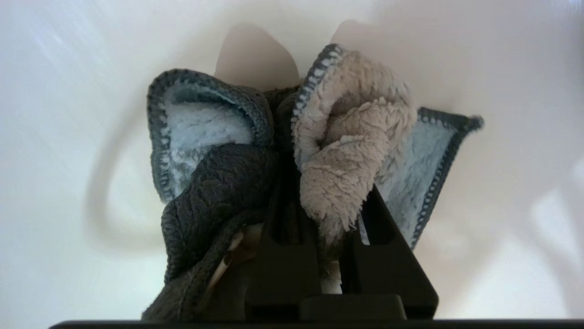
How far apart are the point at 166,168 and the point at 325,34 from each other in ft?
0.273

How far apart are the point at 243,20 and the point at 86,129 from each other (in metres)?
0.080

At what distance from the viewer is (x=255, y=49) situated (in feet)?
0.398

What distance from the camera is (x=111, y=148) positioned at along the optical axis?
0.127 metres

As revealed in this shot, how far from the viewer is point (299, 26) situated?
117mm

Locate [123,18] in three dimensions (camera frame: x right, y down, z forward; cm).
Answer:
(-6.5, -5.8, 11.3)

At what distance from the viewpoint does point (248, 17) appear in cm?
11.6

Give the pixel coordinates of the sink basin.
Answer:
[68, 136]

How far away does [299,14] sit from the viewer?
4.53 inches

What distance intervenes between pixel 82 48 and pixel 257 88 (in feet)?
0.222

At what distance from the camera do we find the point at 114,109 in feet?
0.398

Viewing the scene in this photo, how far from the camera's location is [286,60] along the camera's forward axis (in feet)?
0.404

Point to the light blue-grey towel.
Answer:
(351, 136)

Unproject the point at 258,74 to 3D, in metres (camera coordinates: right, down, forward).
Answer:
(-0.014, -0.040, 0.125)

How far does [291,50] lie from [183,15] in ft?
0.145

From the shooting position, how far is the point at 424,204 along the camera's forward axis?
0.444ft
